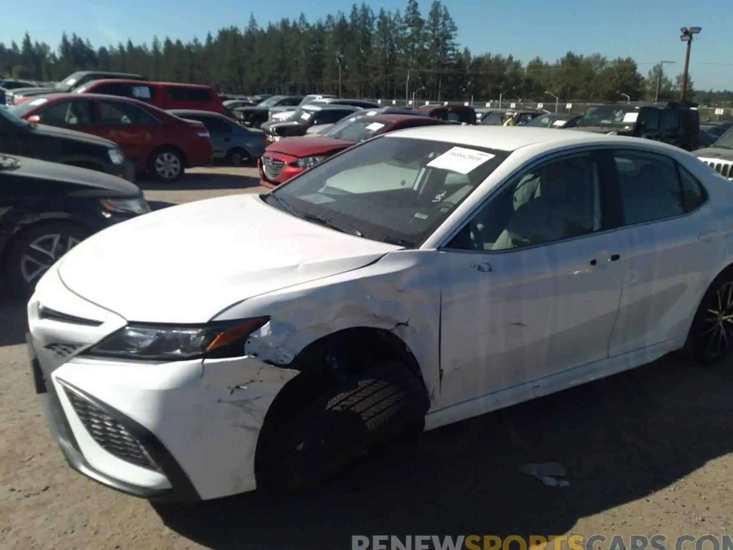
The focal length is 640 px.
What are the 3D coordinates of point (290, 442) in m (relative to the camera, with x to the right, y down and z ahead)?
(-0.30, 0.67, 2.57)

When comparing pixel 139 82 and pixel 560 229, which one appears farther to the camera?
pixel 139 82

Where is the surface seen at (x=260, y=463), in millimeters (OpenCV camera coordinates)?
(-427, 758, 2589)

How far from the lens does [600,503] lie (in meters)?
3.00

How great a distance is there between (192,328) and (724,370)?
3.87 meters

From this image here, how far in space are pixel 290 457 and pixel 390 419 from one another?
1.49 ft

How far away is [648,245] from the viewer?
147 inches

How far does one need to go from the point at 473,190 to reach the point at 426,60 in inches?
3207

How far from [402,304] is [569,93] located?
79.1 m

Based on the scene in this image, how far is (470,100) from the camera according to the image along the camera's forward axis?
74.8 meters

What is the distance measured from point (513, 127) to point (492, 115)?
25100mm

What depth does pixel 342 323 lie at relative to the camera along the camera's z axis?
2.66 metres

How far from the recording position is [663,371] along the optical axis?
4.51 metres

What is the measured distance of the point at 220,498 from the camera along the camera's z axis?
2763 mm

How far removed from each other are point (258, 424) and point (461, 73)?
82.0 metres

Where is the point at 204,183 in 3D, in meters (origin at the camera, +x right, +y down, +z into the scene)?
(-3.32, -1.89, 13.24)

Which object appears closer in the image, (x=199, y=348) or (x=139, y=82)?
(x=199, y=348)

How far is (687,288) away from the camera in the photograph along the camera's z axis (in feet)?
13.3

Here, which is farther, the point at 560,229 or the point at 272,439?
the point at 560,229

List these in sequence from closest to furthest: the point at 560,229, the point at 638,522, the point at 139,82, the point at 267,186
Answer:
the point at 638,522 < the point at 560,229 < the point at 267,186 < the point at 139,82

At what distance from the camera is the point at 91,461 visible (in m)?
2.49

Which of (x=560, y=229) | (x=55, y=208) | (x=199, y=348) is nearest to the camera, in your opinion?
(x=199, y=348)

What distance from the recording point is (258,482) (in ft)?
8.49
